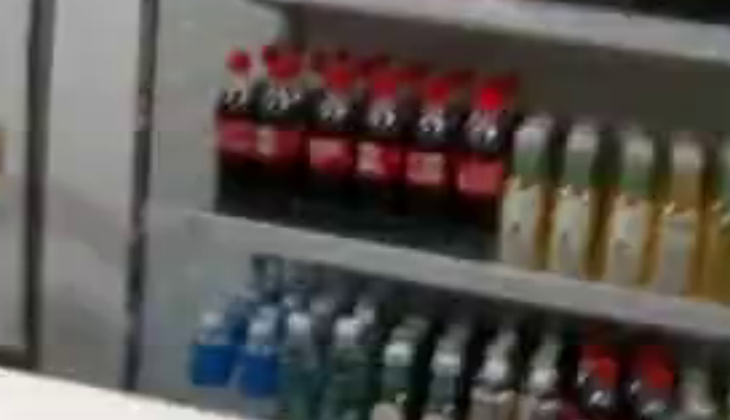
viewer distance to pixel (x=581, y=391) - 4.0ft
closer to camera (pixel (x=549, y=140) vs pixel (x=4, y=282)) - pixel (x=549, y=140)
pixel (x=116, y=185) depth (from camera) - 6.7ft
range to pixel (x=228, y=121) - 4.4ft
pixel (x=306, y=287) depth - 5.0ft
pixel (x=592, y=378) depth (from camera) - 4.0ft
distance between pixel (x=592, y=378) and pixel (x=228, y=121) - 2.1ft
